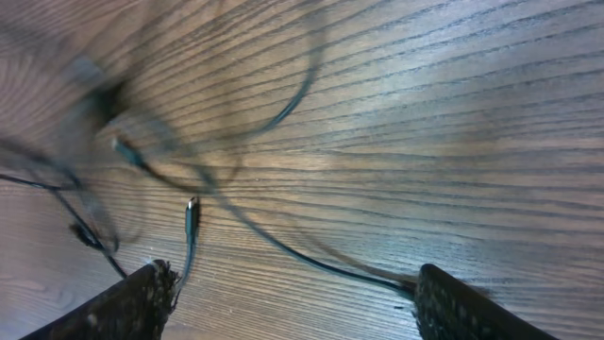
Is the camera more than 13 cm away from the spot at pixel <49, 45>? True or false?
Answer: true
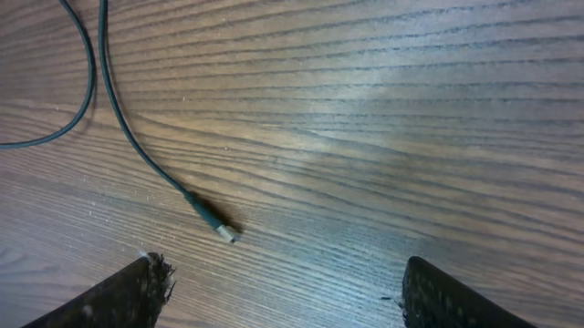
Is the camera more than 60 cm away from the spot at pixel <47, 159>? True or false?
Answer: false
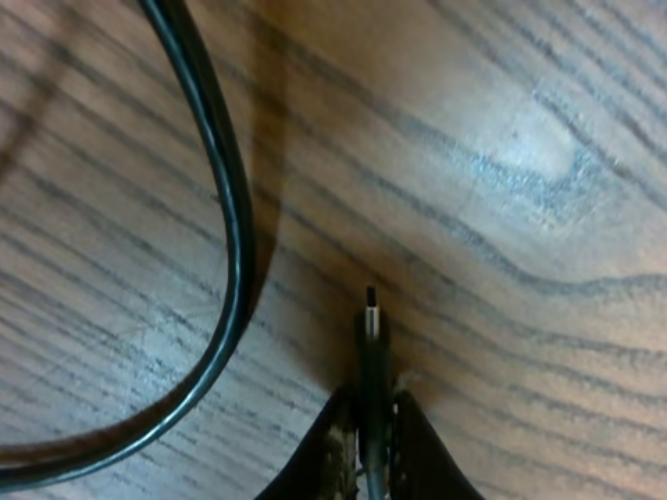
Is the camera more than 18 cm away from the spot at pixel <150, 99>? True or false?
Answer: false
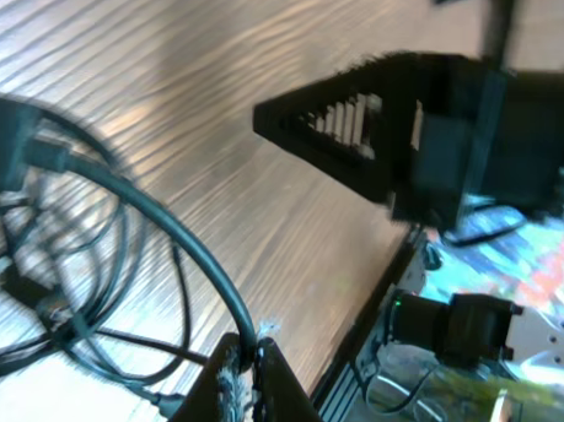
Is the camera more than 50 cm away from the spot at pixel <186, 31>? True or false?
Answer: false
